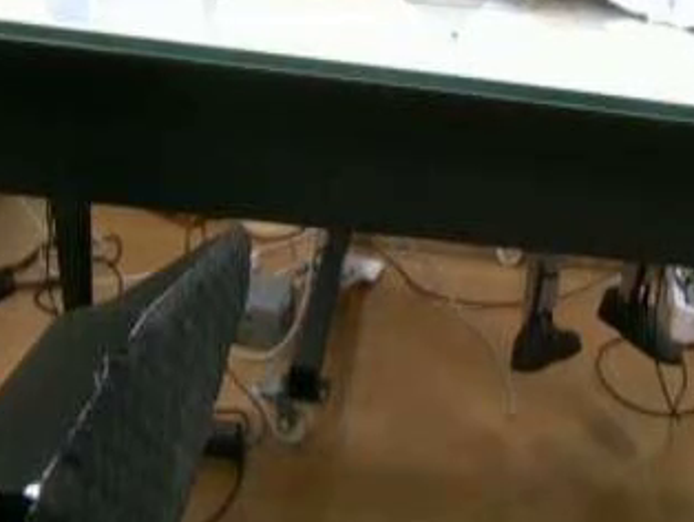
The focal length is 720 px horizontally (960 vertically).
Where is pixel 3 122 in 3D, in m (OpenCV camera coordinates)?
(-0.106, -0.033, 0.247)

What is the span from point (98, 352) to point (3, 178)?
7.27 inches

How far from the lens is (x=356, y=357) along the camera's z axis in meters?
1.64

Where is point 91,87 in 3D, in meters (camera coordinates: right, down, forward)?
(-0.077, -0.040, 0.237)

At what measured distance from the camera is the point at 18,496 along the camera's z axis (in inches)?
3.00

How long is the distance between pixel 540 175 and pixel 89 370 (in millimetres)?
168

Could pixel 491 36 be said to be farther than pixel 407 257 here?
No

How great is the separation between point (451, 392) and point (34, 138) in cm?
136.2

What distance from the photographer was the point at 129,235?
2037 mm

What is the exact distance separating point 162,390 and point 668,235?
188mm

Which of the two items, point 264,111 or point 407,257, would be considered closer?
point 264,111

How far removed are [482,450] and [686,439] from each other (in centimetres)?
45.0

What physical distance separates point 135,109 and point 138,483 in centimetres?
16.0

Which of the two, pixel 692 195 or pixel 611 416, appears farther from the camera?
pixel 611 416

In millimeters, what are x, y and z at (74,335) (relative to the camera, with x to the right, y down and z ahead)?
(-33, 7, 96)

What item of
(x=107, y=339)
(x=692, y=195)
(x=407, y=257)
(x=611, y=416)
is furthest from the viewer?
(x=407, y=257)

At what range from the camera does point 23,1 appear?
25.2 centimetres

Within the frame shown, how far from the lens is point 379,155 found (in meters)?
0.23

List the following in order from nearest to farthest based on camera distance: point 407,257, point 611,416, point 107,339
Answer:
point 107,339, point 611,416, point 407,257

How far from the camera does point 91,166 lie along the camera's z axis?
24.9 centimetres

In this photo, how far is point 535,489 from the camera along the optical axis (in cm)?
131.6

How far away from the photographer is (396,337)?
170.4 cm

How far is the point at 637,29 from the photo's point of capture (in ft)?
0.97
